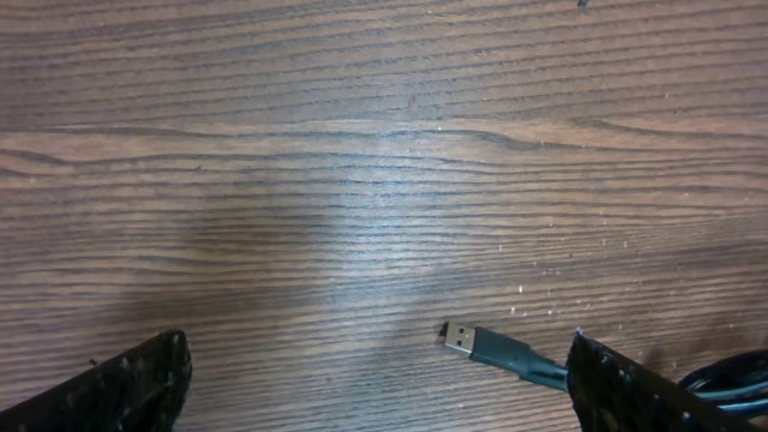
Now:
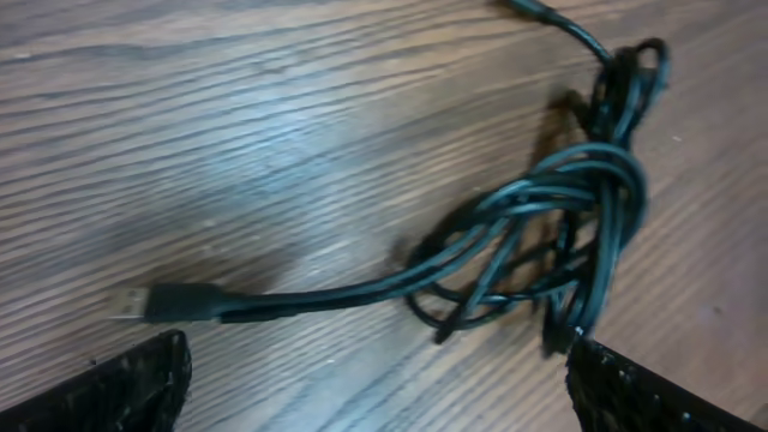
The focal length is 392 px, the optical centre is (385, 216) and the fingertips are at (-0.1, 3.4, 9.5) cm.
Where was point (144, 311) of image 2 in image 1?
[472, 348]
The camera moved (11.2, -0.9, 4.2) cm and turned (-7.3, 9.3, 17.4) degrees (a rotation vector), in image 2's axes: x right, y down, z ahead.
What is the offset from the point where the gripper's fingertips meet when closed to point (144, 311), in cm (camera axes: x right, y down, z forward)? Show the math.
In image 1: (472, 348)
Lens distortion: small
With the camera's turn undone = (472, 348) rotated by (7.3, -9.3, -17.4) degrees = (432, 272)
Shift in x = 432 - 144 = 288 px
Pixels from centre = 432 - 385 = 47 px
Depth = (focal length · move right - pixels from centre · move ahead) / shift = (392 · 11.2 - 47 · 4.2) / 288 = (4390.4 - 197.4) / 288 = 4193 / 288 = 14.6 cm
Right of the camera = (x - centre x) · depth / focal length = (144 - 385) · 14.6 / 392 = -9.0 cm
Down from the camera = (y - centre y) · depth / focal length = (311 - 216) · 14.6 / 392 = 3.5 cm
Offset = (right, down, depth) - fingertips = (-9.0, 3.5, 14.6) - (-0.1, 3.4, 9.5) = (-8.9, 0.1, 5.1) cm
Between the fingers? no
